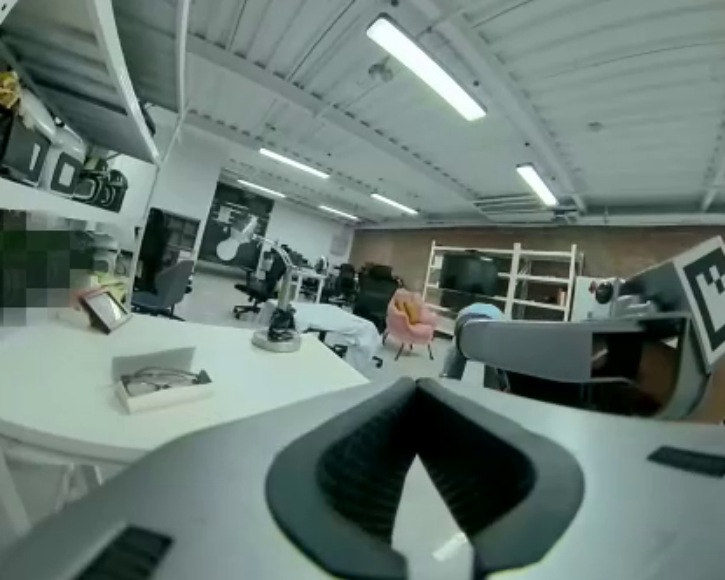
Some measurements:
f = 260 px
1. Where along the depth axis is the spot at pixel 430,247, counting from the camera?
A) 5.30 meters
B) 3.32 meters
A
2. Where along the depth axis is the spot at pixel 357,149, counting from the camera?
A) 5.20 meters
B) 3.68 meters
B
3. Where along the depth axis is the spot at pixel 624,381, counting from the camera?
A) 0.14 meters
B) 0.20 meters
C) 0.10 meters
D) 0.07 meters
C
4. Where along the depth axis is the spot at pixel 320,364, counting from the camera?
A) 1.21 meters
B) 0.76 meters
B
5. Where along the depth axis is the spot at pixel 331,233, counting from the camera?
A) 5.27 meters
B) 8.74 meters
A
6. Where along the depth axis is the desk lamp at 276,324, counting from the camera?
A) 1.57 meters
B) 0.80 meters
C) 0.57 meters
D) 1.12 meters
B
